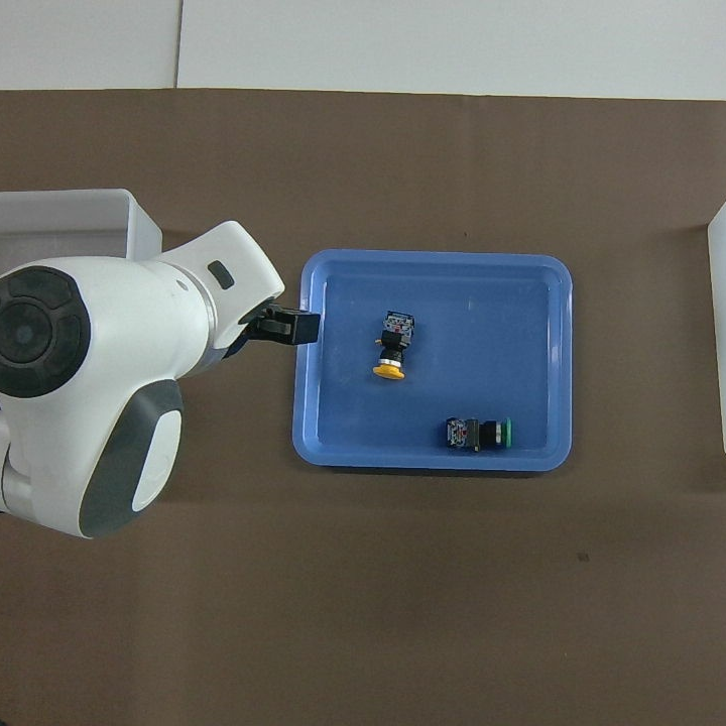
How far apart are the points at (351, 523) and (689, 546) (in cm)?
41.9
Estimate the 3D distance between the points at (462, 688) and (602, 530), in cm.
25.2
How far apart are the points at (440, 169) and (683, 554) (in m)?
0.58
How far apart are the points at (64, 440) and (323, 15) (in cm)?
75.5
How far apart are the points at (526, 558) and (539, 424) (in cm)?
16.6
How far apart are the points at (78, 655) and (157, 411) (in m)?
0.56
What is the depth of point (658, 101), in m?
0.93
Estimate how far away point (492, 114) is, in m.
0.93
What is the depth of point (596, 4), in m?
0.96
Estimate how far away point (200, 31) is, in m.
0.94
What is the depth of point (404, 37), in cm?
94.4
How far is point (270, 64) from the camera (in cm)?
93.5
